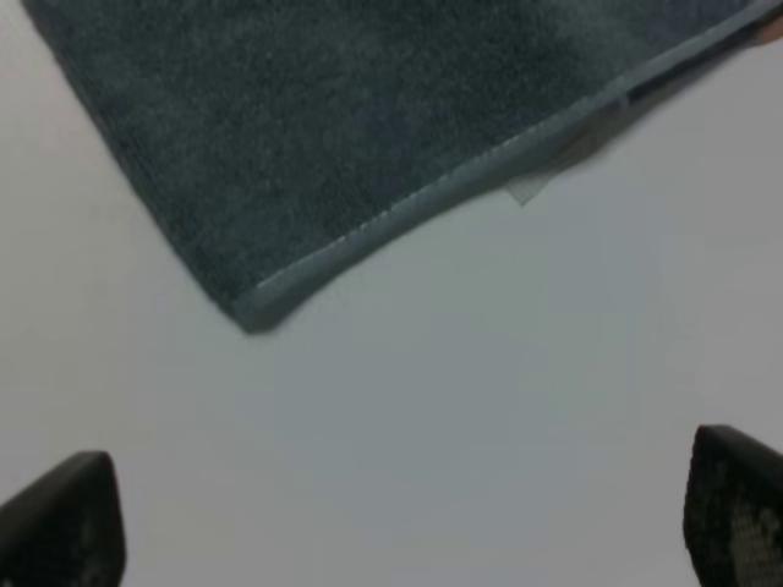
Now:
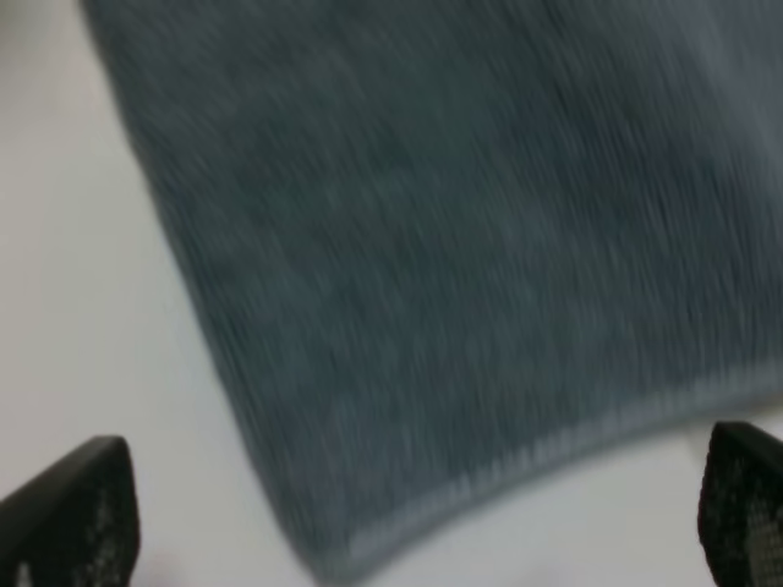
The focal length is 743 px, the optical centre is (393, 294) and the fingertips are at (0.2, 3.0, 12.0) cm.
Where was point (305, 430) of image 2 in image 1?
[207, 212]
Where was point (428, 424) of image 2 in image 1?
[305, 198]
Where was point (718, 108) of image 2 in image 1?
out of view
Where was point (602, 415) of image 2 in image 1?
[438, 175]
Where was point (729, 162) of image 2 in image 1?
out of view
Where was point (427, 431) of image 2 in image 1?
[304, 202]
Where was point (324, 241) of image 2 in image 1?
[197, 75]
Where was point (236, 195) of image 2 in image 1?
[122, 48]
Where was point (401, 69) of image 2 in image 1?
out of view
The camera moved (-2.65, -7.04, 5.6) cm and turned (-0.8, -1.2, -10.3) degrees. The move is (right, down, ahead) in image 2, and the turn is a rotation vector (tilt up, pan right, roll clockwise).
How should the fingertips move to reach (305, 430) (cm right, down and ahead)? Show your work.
In image 1: (207, 212)
Lens distortion: small
Corrected for the turn = (207, 212) rotated by (0.8, 1.2, 10.3) degrees = (242, 171)
Disparity in y = 171 - 430 = -259 px
Pixels from centre = 171 - 294 = -123 px
Depth = (focal length · move down - pixels from centre · move ahead) / disparity = (743 · (-7.04) - (-123) · 5.6) / (-259) = (-5230.72 - (-688.8)) / (-259) = -4541.92 / (-259) = 17.5 cm
Right of the camera = (x - centre x) · depth / focal length = (305 - 393) · 17.5 / 743 = -2.1 cm
Down from the camera = (y - centre y) · depth / focal length = (430 - 294) · 17.5 / 743 = 3.2 cm
Offset = (right, down, depth) - fingertips = (-2.1, 3.2, 17.5) - (0.2, 3.0, 12.0) = (-2.3, 0.2, 5.5) cm
Between the fingers? no
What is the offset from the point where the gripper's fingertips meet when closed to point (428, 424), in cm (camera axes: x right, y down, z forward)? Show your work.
In image 1: (305, 198)
Lens distortion: small
Corrected for the turn = (305, 198) rotated by (0.8, 1.2, 10.3) degrees = (340, 175)
Disparity in y = 175 - 424 = -249 px
Pixels from centre = 175 - 294 = -119 px
Depth = (focal length · move down - pixels from centre · move ahead) / disparity = (743 · (-7.04) - (-119) · 5.6) / (-249) = (-5230.72 - (-666.4)) / (-249) = -4564.32 / (-249) = 18.3 cm
Right of the camera = (x - centre x) · depth / focal length = (428 - 393) · 18.3 / 743 = 0.9 cm
Down from the camera = (y - centre y) · depth / focal length = (424 - 294) · 18.3 / 743 = 3.2 cm
Offset = (right, down, depth) - fingertips = (0.9, 3.2, 18.3) - (0.2, 3.0, 12.0) = (0.7, 0.2, 6.3) cm
Between the fingers? no
